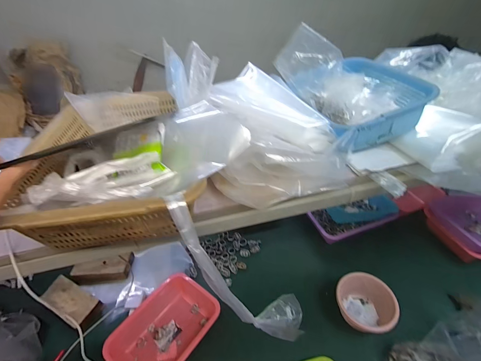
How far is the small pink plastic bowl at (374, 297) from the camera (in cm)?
69.9
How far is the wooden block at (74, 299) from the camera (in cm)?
75.1
